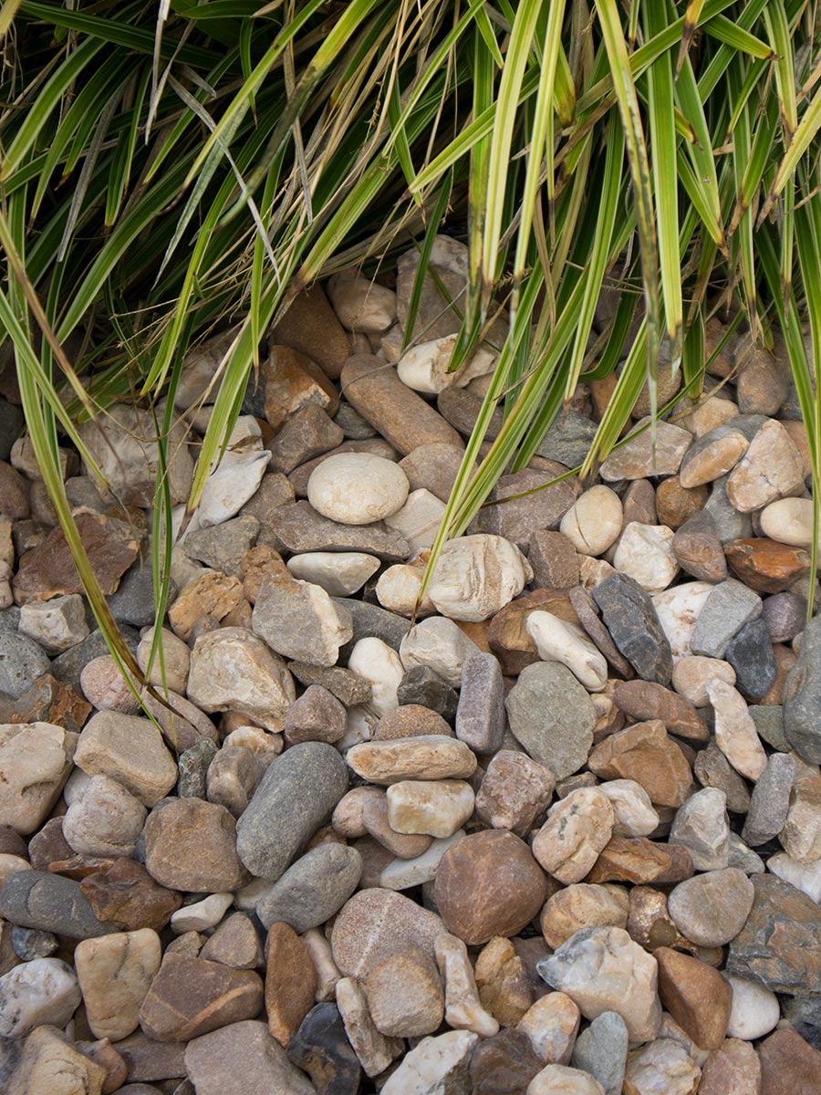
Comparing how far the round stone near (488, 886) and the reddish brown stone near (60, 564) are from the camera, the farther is the reddish brown stone.
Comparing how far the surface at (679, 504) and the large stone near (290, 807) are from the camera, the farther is the surface at (679, 504).
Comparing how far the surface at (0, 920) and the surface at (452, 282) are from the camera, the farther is the surface at (452, 282).
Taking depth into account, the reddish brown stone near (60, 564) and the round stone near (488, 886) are 22.0 cm apart.
